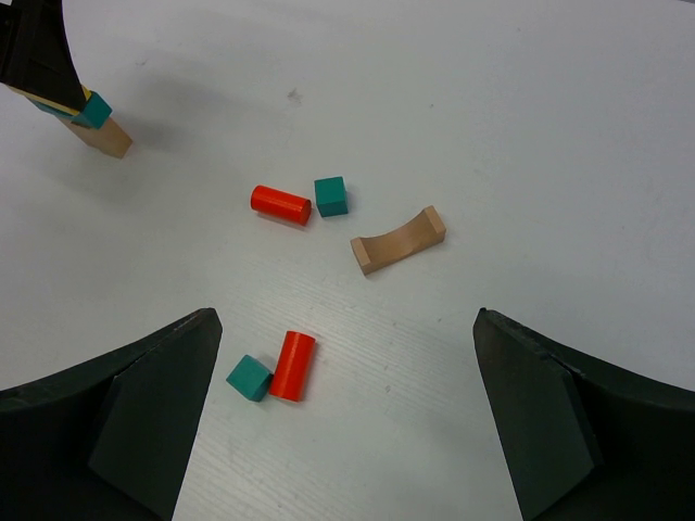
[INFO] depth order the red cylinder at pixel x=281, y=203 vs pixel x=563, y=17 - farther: Pixel x=563, y=17
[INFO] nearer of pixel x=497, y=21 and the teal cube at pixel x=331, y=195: The teal cube at pixel x=331, y=195
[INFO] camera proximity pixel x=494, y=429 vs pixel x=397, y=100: Pixel x=494, y=429
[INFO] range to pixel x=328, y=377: 33.4 centimeters
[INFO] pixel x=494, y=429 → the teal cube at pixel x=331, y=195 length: 22.1 centimeters
